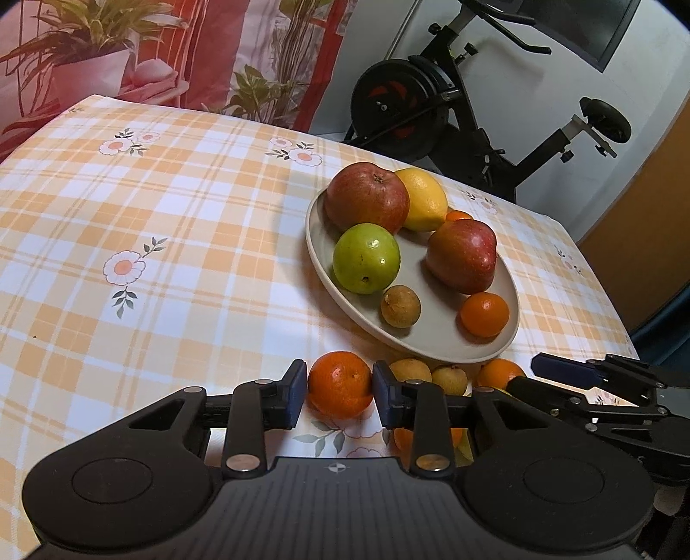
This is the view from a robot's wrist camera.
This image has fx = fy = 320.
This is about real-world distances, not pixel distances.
Measured point to point, the spot at (193, 102) and the spot at (224, 38) are fifteen centimetres apart.
distance from the spot at (305, 73) to the spot at (236, 153) is roughly sixty-three centimetres
The distance between the camera and the spot at (88, 413) comes out to twelve centimetres.
